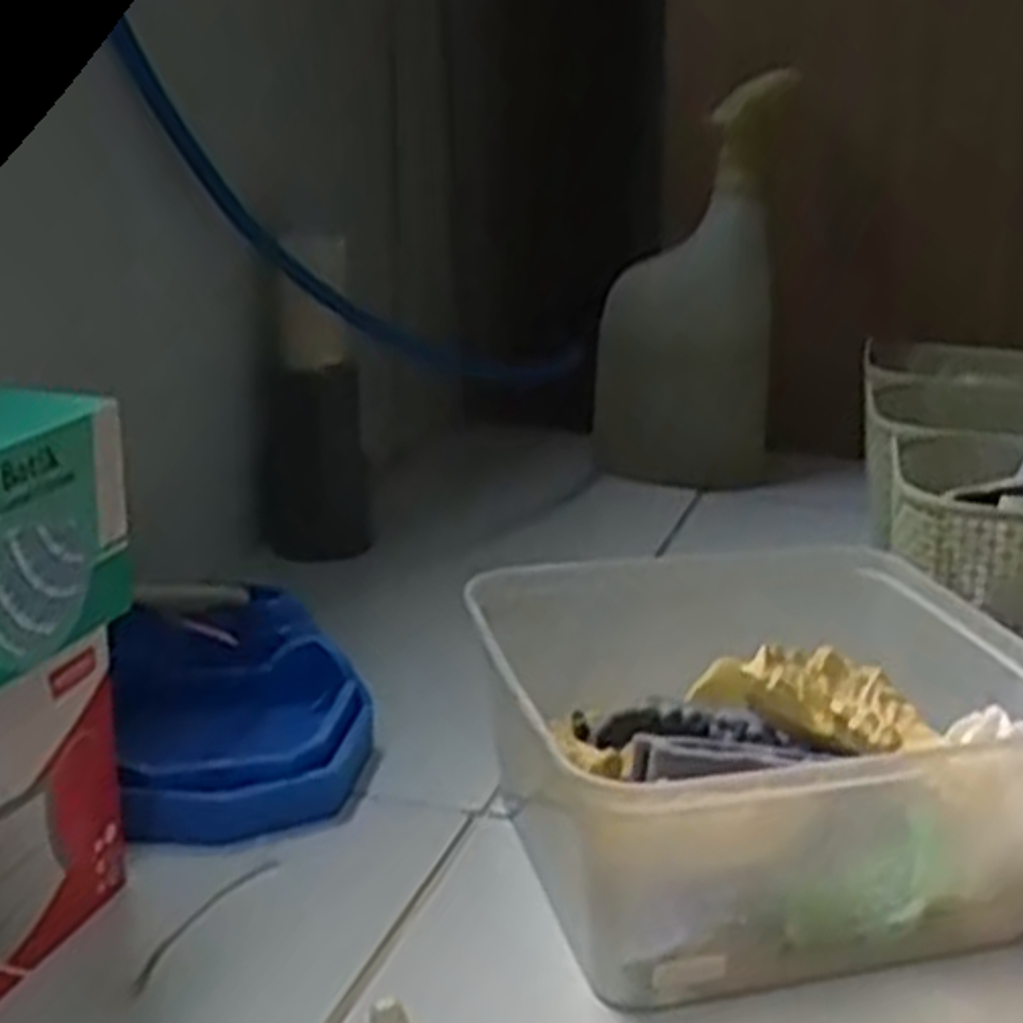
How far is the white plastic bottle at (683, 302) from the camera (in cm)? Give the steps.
Edge pixels: (749, 79), (710, 488)
Real size ≈ 24.6 cm
Size in pixels = √((749 − 710)² + (488 − 79)²) = 411 px
Focal length ≈ 1410 px
Depth = focal length × real size ÷ size in pixels = 1410 × 24.6 ÷ 411 = 84.4 cm
